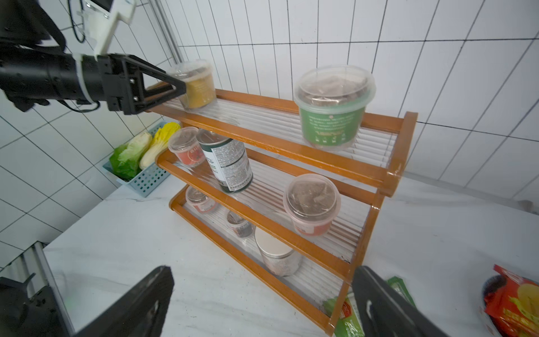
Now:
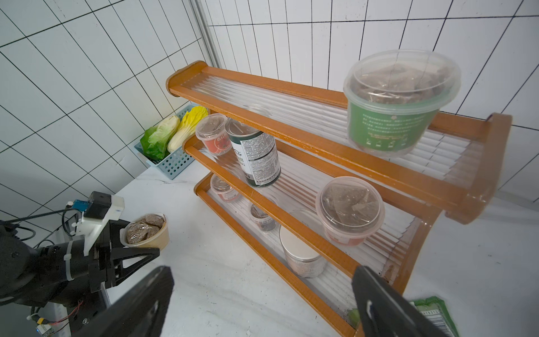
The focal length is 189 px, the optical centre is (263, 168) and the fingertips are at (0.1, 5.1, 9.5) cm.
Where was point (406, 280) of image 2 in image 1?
[362, 257]
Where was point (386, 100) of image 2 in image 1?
[323, 103]
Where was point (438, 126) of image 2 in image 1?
[370, 124]
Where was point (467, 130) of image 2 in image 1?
[391, 126]
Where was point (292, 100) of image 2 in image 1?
[257, 110]
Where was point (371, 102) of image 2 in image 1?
[313, 106]
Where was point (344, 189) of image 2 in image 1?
[306, 185]
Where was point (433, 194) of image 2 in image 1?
[366, 175]
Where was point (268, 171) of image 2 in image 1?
[240, 176]
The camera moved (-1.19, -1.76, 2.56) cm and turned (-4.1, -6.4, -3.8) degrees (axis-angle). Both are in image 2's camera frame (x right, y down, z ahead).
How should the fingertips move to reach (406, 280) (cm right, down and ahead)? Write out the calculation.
In image 1: (362, 257)
Lens distortion: small
Without the rotation = (362, 257) rotated by (4.1, 6.4, 3.8) degrees = (381, 253)
Disparity in y = 253 - 280 = -27 px
Pixels from centre = 253 - 168 = 85 px
Depth = (focal length * move down - pixels from centre * move ahead) / disparity = (189 * (-1.76) - 85 * 2.56) / (-27) = (-332.64 - 217.6) / (-27) = -550.24 / (-27) = 20.4 cm
Right of the camera ≈ 15.5 cm
Down from the camera ≈ 11.4 cm
Offset = (right, down, depth) - fingertips = (15.5, 11.4, 20.4) - (0.1, 5.1, 9.5) = (15.4, 6.3, 10.9) cm
Between the fingers? no
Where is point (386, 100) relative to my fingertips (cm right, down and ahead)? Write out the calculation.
In image 1: (323, 103)
Lens distortion: small
Without the rotation = (323, 103) rotated by (4.1, 6.4, 3.8) degrees = (354, 89)
Disparity in x = 354 - 386 = -32 px
Pixels from centre = 354 - 263 = 91 px
Depth = (focal length * move right - pixels from centre * move ahead) / disparity = (189 * (-1.19) - 91 * 2.56) / (-32) = (-224.91 - 232.96) / (-32) = -457.87 / (-32) = 14.3 cm
Right of the camera ≈ 9.3 cm
Down from the camera ≈ -4.8 cm
Offset = (right, down, depth) - fingertips = (9.3, -4.8, 14.3) - (0.1, 5.1, 9.5) = (9.2, -9.9, 4.8) cm
Between the fingers? no
